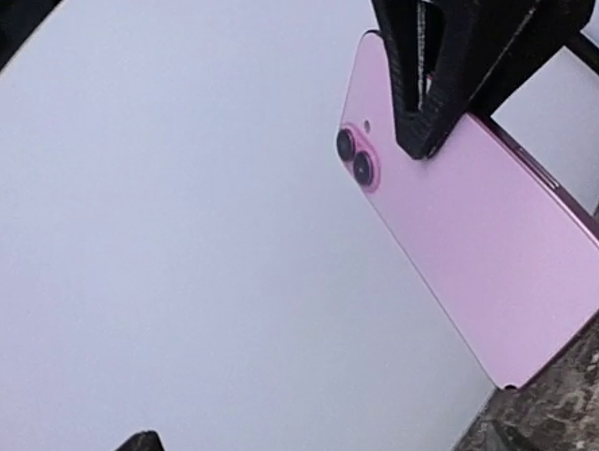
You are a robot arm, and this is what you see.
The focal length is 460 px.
[request] Which would the camera see as farther away: the point at (595, 383) or the point at (230, 436)?
[reply] point at (230, 436)
[request] Judging from the image, how far is the point at (277, 374) from the point at (129, 267), in meters? Number only.
[reply] 0.257
[request] Estimate how far from the lens the point at (129, 267) is. I need it in meters. Number only.
[reply] 0.632
[request] The point at (166, 171) — depth, in meters? Number only.
[reply] 0.651
